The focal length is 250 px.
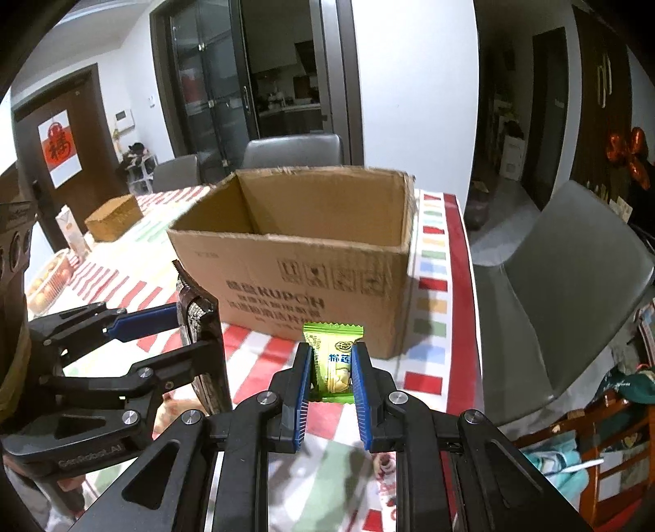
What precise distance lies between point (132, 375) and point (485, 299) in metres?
0.724

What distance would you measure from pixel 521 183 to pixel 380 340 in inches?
138.06

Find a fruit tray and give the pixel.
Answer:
(45,286)

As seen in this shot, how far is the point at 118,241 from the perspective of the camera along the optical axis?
0.574 m

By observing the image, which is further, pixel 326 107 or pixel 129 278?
pixel 326 107

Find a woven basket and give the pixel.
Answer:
[115, 222]

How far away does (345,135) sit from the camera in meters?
1.303

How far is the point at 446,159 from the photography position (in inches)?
43.50

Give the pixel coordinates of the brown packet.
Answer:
(197, 315)

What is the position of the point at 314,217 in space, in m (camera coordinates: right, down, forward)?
(-0.022, -0.086, 0.326)

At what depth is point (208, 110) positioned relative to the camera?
4.574 feet

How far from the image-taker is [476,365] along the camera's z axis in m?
0.237

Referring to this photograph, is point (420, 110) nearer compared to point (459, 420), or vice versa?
point (459, 420)

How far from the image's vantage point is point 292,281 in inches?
7.96

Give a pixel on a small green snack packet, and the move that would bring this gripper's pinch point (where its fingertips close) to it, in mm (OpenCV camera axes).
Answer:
[333, 360], offset (0, 0, -16)

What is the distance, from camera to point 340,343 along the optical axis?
0.384 ft

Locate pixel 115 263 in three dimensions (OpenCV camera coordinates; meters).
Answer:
(-0.562, -0.049, 0.480)

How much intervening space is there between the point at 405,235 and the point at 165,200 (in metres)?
0.916

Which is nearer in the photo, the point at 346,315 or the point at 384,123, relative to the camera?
the point at 346,315

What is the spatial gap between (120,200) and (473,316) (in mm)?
1007

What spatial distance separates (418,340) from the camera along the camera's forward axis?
10.70 inches
